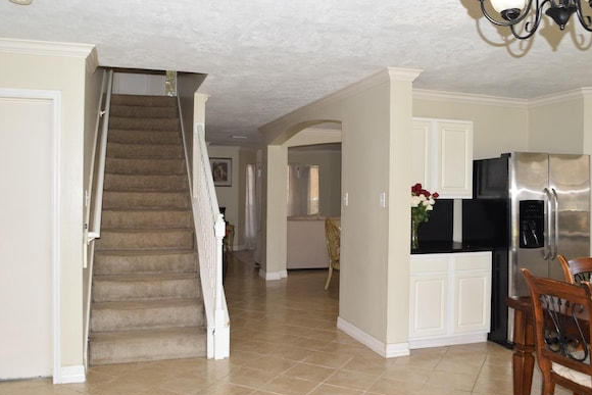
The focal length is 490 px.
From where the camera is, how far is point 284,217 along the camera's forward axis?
25.5 feet

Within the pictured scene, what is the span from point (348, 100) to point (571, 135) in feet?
7.29

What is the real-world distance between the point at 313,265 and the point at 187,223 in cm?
383

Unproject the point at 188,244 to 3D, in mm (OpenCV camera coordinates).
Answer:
(-1092, 476, 4942)

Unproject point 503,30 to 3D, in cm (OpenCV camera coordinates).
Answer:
(128, -103, 301)

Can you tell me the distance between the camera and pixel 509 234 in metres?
4.32

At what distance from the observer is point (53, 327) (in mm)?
3445

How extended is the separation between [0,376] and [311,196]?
30.9ft

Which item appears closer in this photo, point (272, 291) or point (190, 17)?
point (190, 17)

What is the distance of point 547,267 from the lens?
4.42m

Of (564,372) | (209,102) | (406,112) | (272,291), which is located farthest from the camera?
(272,291)

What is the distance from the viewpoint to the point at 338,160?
12708 mm

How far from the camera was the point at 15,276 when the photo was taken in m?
3.43

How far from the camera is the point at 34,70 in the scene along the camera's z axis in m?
3.34

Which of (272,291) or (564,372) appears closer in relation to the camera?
(564,372)

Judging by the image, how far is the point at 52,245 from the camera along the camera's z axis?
11.3ft

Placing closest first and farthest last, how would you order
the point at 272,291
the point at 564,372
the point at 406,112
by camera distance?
1. the point at 564,372
2. the point at 406,112
3. the point at 272,291

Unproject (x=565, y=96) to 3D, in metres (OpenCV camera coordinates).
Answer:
(2.65, -0.99, 4.82)

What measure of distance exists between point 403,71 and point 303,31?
1.26 metres

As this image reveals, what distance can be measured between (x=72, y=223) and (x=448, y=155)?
3280 millimetres

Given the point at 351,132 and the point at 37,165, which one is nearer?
the point at 37,165

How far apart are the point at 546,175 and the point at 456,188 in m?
0.77

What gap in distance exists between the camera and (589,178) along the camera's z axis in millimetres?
4563
